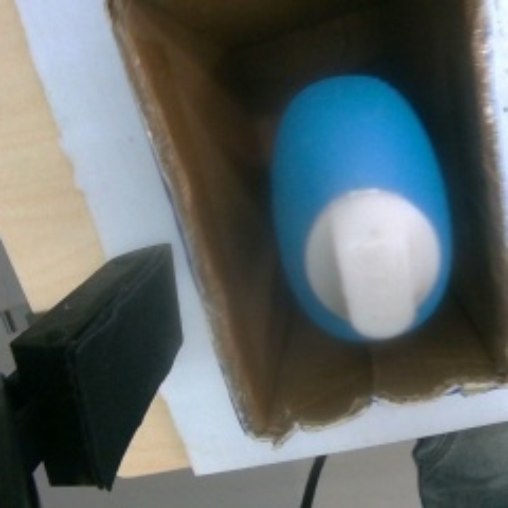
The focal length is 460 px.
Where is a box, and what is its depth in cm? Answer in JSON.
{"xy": [206, 100], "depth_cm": 18.8}
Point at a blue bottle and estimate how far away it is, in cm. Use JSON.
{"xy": [363, 223], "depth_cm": 10.7}
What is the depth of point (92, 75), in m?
0.296
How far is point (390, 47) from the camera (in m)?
0.242
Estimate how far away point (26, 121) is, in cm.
31.5
